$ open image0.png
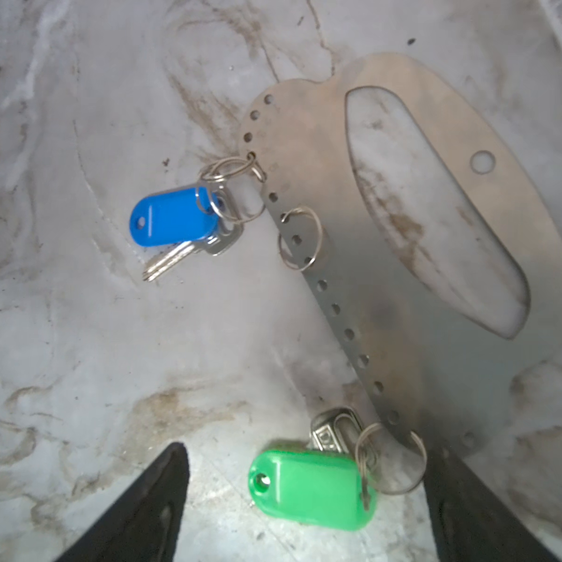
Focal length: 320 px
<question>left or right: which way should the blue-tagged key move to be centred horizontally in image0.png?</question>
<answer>Right.</answer>
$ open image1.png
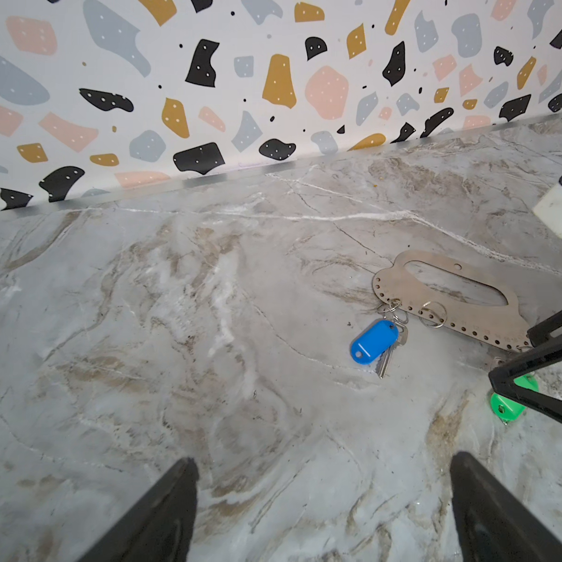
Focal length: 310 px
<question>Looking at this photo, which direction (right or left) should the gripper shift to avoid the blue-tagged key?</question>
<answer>Left.</answer>
